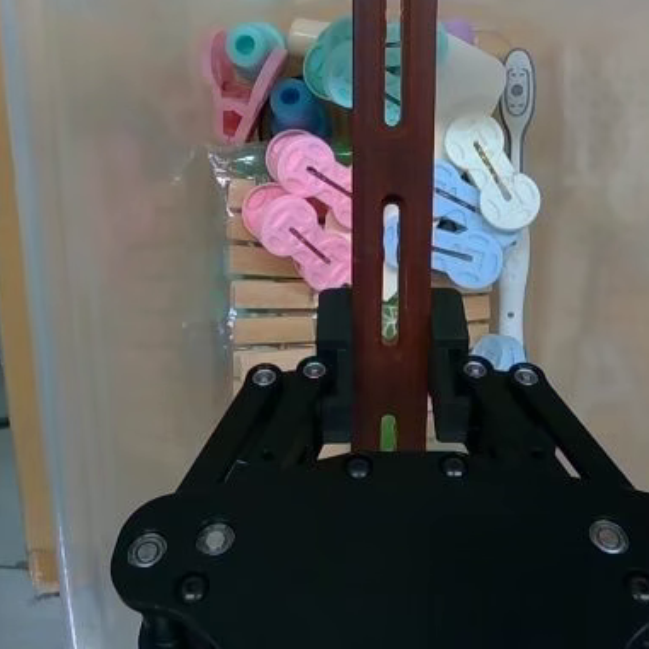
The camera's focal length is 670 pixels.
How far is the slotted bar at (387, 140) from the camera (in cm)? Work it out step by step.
Physical size ≈ 1.8 cm
Endpoints: (355, 140), (431, 140)
Size in the image = 431 - 355 = 76 px
Distance from the camera = focal length · physical size / size in the image = 670 · 1.8 / 76 = 15.9 cm
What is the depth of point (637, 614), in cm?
9.8
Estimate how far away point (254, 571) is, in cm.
10.5
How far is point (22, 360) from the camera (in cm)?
35.8
